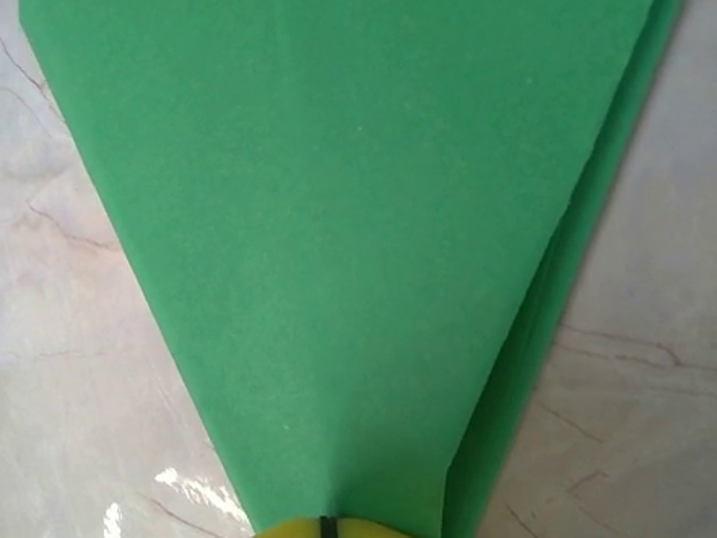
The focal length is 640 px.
<question>What's the z-distance of the point at 667,340 from the camera?</question>
<answer>approximately 2.6 inches</answer>
<question>What's the z-distance of the point at 166,80 from the camera?</question>
<answer>approximately 3.7 inches</answer>
<question>What's the z-distance of the point at 464,511 from the camera?</question>
<answer>approximately 3.1 inches</answer>
<question>What's the z-distance of the point at 564,460 from the camera?</question>
<answer>approximately 2.9 inches</answer>
<question>What's the z-distance of the point at 561,351 from the camera?</question>
<answer>approximately 2.8 inches</answer>
<question>What's the z-distance of the point at 491,269 from the camera?</question>
<answer>approximately 2.9 inches</answer>
<question>In this picture, how far from the camera is the point at 135,322?</question>
<answer>approximately 4.3 inches</answer>
